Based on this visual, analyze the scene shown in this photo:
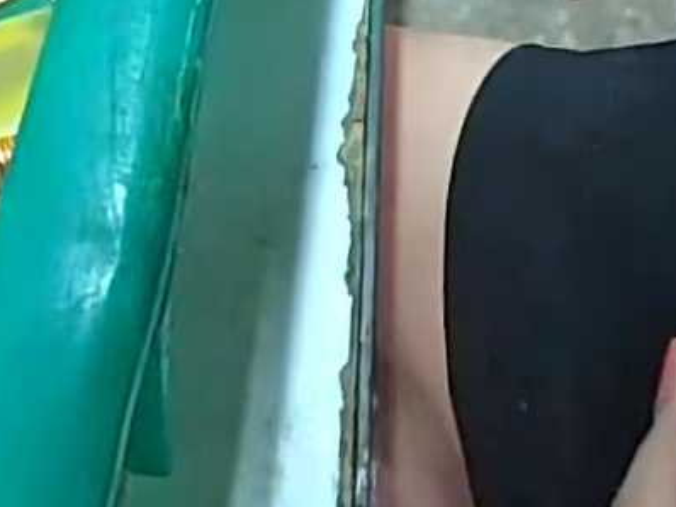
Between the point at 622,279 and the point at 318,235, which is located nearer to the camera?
the point at 318,235

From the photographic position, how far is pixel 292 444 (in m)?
0.16

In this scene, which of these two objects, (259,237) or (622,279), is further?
(622,279)

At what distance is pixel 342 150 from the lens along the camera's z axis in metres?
0.18

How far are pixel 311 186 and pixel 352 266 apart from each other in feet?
0.05

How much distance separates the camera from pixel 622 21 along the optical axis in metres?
1.11

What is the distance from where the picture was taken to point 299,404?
0.16 metres

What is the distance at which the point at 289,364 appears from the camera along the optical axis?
0.16 metres

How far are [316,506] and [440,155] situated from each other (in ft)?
1.09

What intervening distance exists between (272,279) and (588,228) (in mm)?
275

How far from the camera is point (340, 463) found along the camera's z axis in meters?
0.16

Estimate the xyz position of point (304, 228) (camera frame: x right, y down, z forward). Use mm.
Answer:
(-5, -4, 171)

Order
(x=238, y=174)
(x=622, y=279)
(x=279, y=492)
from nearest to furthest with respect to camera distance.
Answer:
1. (x=279, y=492)
2. (x=238, y=174)
3. (x=622, y=279)

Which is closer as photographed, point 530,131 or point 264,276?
point 264,276

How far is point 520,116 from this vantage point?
44.1cm

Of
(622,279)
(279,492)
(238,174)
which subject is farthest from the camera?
(622,279)

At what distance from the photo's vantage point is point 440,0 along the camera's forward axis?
3.622 feet

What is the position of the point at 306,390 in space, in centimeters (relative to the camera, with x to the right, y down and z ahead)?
(-0.5, 2.0, 16.0)

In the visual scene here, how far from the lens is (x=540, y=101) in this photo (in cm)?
44.2

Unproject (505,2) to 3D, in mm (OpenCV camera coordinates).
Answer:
(169, -254, 1109)

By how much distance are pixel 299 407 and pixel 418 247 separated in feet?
1.06

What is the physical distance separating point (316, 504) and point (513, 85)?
1.059ft

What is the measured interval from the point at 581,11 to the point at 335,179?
39.05 inches
